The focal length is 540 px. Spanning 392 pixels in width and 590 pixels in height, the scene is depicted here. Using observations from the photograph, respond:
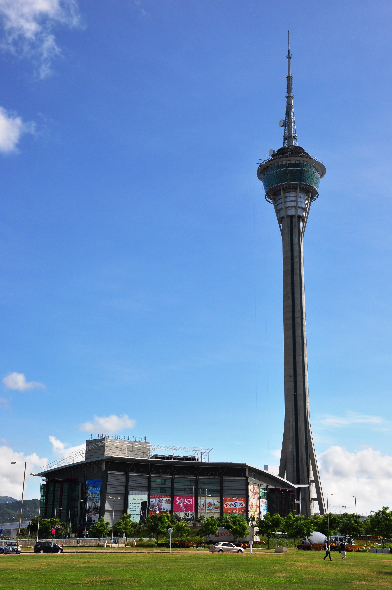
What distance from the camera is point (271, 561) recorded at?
47000 millimetres

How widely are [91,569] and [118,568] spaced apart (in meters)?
2.23

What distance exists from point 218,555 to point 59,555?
1743 centimetres

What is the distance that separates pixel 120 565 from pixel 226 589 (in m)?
19.1

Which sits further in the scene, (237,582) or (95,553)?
(95,553)

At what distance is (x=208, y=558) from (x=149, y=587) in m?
29.7

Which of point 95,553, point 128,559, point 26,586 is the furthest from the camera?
point 95,553

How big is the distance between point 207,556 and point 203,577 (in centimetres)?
2912

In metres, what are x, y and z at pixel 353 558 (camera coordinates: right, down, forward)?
(16.95, 28.33, 57.97)

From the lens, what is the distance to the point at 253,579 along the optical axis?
30016 millimetres

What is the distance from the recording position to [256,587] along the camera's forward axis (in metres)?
25.6

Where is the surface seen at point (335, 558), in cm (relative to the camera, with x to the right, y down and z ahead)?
(1421, 2691, 5503)

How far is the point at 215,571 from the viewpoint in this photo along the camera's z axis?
1387 inches

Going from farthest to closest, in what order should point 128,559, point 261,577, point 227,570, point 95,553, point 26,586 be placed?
point 95,553 → point 128,559 → point 227,570 → point 261,577 → point 26,586

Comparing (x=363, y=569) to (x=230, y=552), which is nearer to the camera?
(x=363, y=569)

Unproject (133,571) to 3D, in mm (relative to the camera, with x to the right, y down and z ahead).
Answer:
(-4113, 18289, 35656)

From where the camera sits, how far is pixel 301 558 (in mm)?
54094

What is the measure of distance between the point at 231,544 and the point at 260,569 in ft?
121

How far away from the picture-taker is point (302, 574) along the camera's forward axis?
3422cm

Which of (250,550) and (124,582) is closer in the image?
(124,582)

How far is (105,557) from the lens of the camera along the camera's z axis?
5506 cm

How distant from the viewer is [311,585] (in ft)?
88.4

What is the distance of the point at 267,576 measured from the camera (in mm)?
31688
